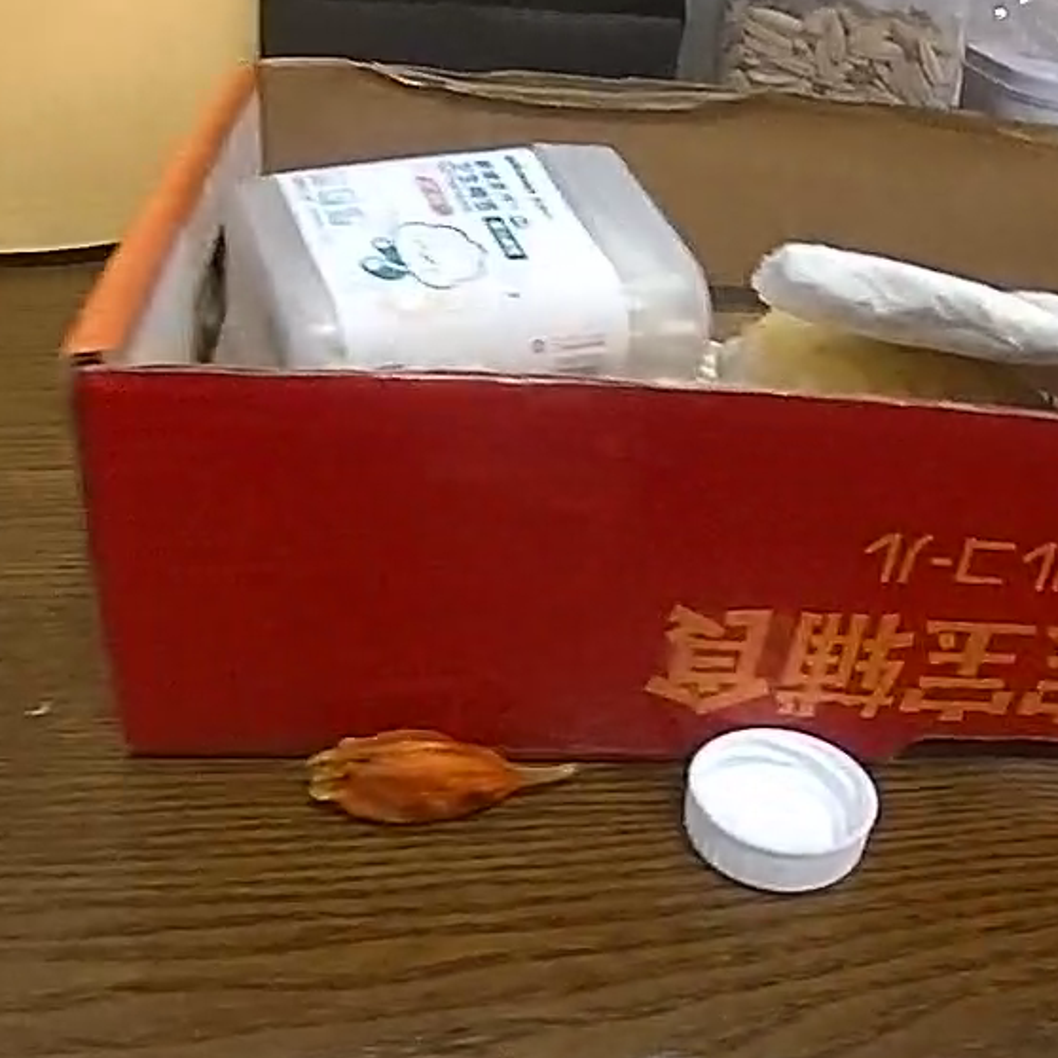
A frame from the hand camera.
If the robot picked up the white bottle cap at x=778, y=814, it would carry it to the red cardboard box at x=526, y=567 by moving it to the left in the frame.
The photo shows the dried orange bud, relative to the white bottle cap at x=778, y=814, on the left.
Toward the red cardboard box at x=526, y=567, the white bottle cap at x=778, y=814 must move in the image in this vertical direction: up.
Considering only the image's vertical axis, the way the red cardboard box at x=526, y=567 lies from the dried orange bud is up.
